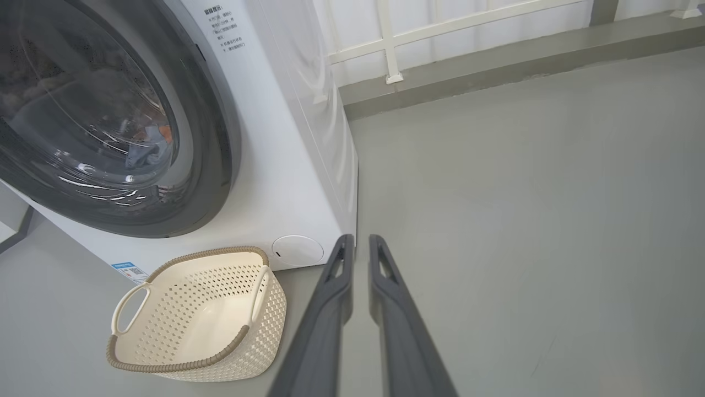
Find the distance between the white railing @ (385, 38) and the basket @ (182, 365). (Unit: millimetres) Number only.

1085

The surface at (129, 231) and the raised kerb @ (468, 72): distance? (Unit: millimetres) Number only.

1093

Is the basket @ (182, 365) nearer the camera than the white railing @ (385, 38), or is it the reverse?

basket

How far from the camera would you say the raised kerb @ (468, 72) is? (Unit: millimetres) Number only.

966

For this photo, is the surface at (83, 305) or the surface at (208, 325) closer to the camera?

surface at (208, 325)

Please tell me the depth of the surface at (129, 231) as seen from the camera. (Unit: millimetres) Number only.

461

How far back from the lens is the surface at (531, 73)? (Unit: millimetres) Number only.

931

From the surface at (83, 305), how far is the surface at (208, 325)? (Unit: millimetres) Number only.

485

